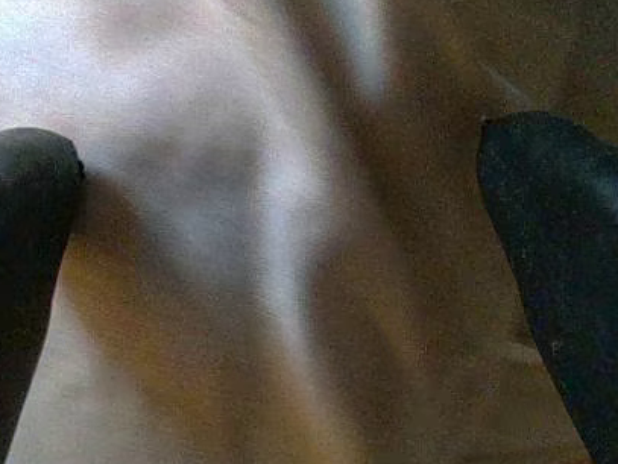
Q1. Give the 3D distance separating the surface at (163, 123) and the surface at (18, 194). Answer in centimeters. Roughly is fine.
A1. 3

Q2. Tell me the distance between the camera and the surface at (163, 123). Answer in centimeters. Roughly is fine.
A2. 10

Q3. How far from the camera would you say the surface at (299, 319) is (centimeters)? Roughly is fine.
A3. 10

Q4. Which of the surface at (553, 217) or the surface at (466, 149) is the shorter distance from the camera?
A4. surface at (553, 217)

